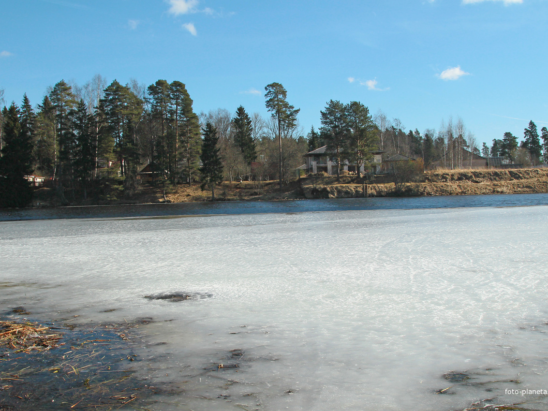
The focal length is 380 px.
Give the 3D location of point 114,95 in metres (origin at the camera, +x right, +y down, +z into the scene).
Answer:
(-21.90, -15.17, 52.71)

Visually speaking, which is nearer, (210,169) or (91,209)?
(91,209)

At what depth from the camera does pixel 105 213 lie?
109 ft

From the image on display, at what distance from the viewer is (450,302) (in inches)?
221

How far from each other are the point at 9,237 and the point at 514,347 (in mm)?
17794

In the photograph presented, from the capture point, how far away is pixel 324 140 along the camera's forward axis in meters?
60.8

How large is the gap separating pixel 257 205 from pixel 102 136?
2389 centimetres

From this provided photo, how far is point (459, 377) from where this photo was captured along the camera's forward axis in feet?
11.4

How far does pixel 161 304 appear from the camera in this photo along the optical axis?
609 centimetres

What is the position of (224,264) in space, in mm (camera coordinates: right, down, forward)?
(-1149, 1380, 8942)

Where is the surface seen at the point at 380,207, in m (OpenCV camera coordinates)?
(9.18, 0.14, 32.87)

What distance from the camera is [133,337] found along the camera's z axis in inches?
185

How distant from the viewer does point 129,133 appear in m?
55.0

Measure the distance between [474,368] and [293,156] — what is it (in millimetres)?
58198

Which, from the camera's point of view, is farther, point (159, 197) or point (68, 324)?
point (159, 197)

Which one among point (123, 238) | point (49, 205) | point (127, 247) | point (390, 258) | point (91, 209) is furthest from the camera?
point (49, 205)

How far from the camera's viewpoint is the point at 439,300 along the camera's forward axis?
5.75 meters

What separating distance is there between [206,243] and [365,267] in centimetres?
579

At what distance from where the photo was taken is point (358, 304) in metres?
5.71

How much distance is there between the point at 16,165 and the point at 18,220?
26389mm

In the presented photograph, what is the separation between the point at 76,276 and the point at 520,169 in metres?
64.6

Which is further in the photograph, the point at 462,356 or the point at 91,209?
the point at 91,209

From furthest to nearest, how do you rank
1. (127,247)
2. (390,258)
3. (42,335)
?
(127,247) → (390,258) → (42,335)
